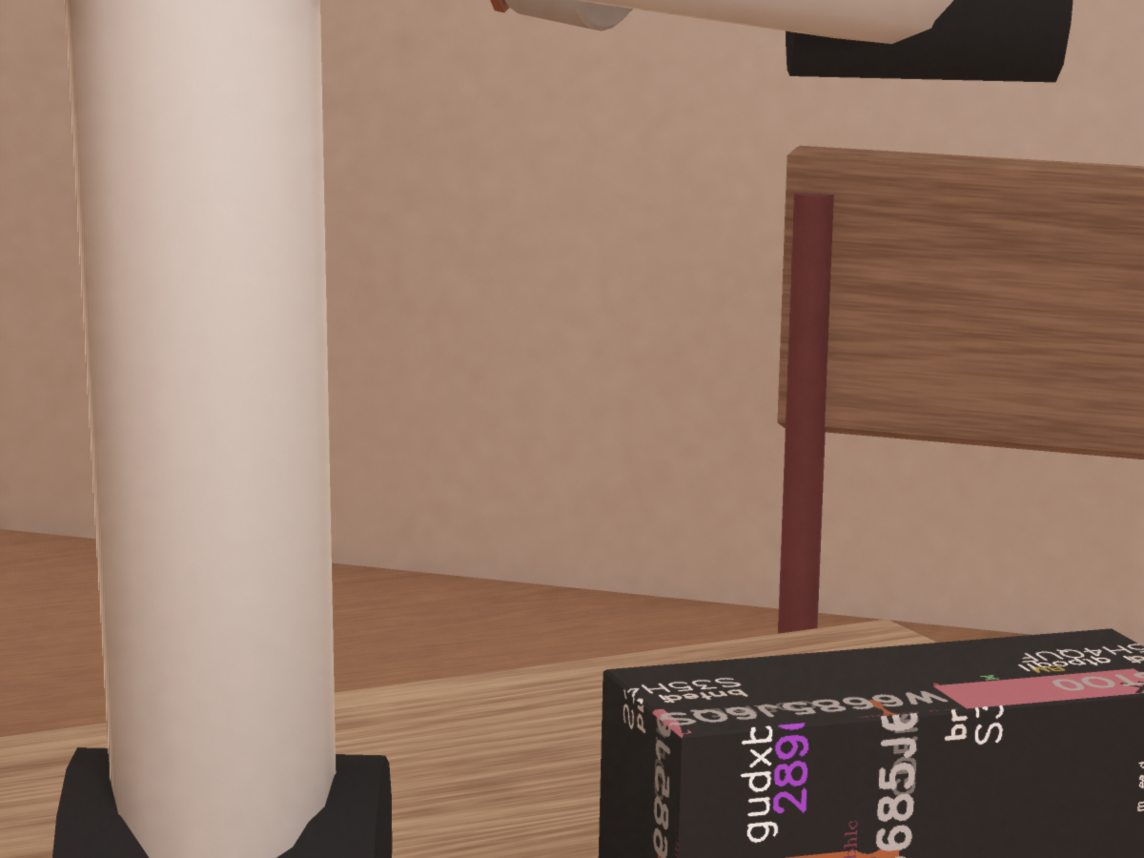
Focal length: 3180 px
Query: what is distance of the spot at pixel (190, 344) to the camera
(in centimeters)
Result: 80.5
Query: Range to the spot at pixel (299, 598)? (in centimeters)
Result: 85.2
Query: Verify: the spot at pixel (1080, 101) has smaller depth from the camera than the spot at pixel (221, 851).
Result: no
Query: Compute the depth of the spot at pixel (99, 766) in camera coordinates. (in centimeters)
Result: 90.4
Query: closer one? the spot at pixel (78, 742) / the spot at pixel (110, 848)
Result: spot at pixel (110, 848)
